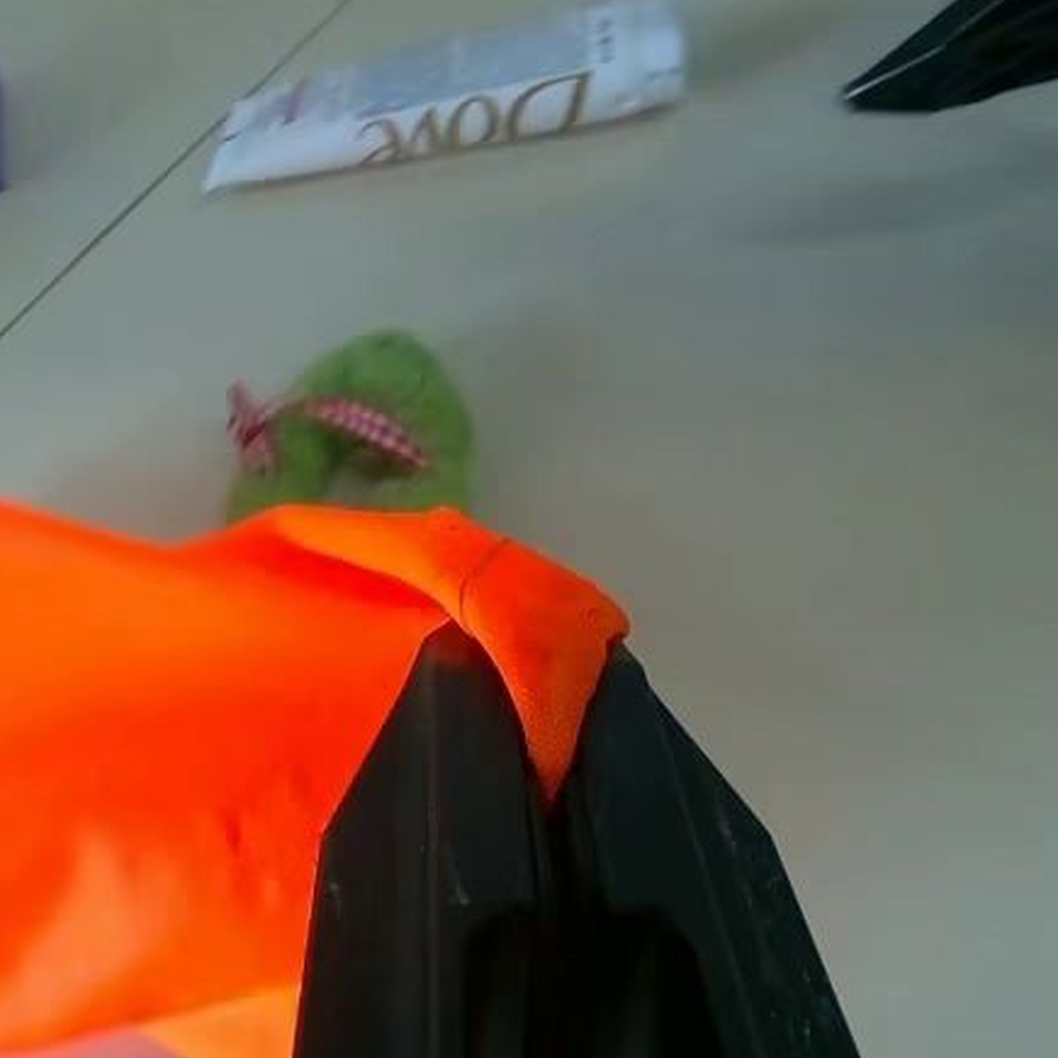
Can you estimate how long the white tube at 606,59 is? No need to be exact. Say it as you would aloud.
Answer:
sixteen centimetres
